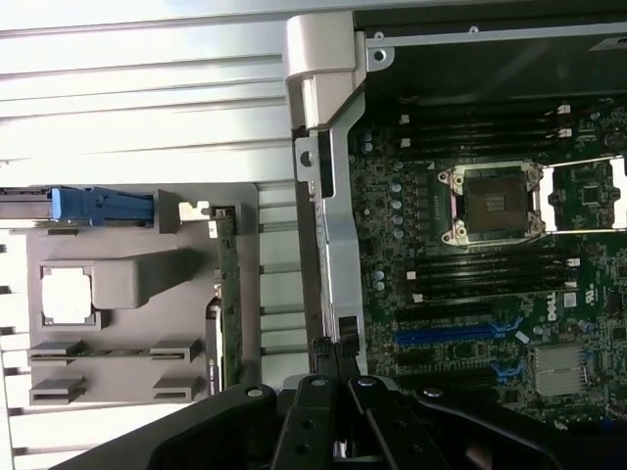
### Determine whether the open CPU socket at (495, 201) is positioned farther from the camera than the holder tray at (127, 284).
Yes.

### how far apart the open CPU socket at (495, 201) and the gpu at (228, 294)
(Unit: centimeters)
They're about 24.9 cm apart.

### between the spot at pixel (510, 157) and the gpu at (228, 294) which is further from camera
The spot at pixel (510, 157) sits farther back.

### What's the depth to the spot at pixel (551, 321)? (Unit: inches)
That's 14.1 in.

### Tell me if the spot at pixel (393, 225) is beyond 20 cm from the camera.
Yes.

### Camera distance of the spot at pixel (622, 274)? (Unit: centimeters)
35.6 cm, roughly.

